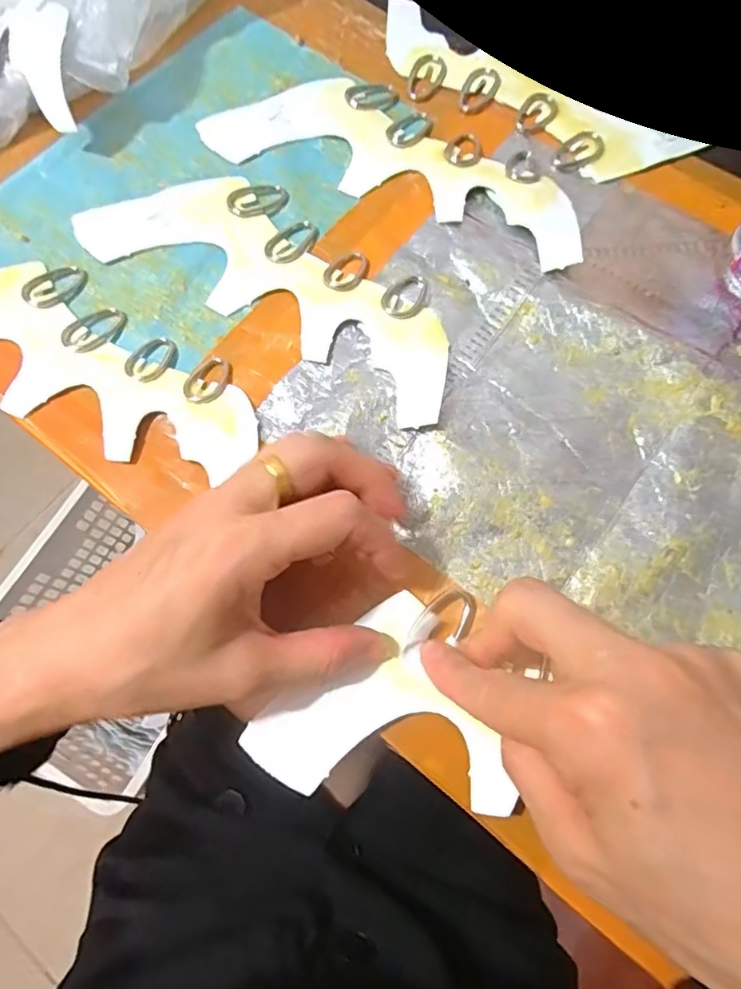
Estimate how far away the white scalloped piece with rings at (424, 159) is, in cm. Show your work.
Opposite edges: (197, 122), (582, 258)
True size ≈ 23.6 cm
Size in the image = √((582 − 197)² + (258 − 122)²) = 408 px
Focal length ≈ 570 px
Depth = focal length × true size / size in the image = 570 × 23.6 / 408 = 33.0 cm
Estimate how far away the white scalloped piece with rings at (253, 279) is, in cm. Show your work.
Opposite edges: (76, 213), (440, 412)
True size ≈ 22.2 cm
Size in the image = √((440 − 76)² + (412 − 213)²) = 415 px
Depth = focal length × true size / size in the image = 570 × 22.2 / 415 = 30.5 cm
